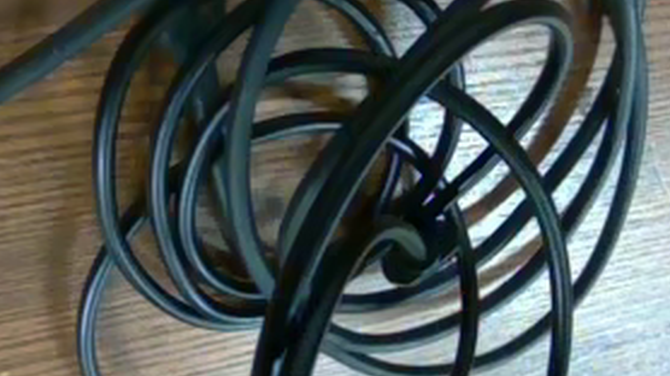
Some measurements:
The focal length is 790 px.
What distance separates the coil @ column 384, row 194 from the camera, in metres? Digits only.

0.153

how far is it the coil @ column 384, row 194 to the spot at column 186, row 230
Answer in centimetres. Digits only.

4.1

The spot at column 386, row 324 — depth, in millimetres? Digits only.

178

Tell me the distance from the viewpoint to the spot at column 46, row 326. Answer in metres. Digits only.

0.141

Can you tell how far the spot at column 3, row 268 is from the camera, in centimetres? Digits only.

13.2

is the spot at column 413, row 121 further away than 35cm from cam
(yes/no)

No.

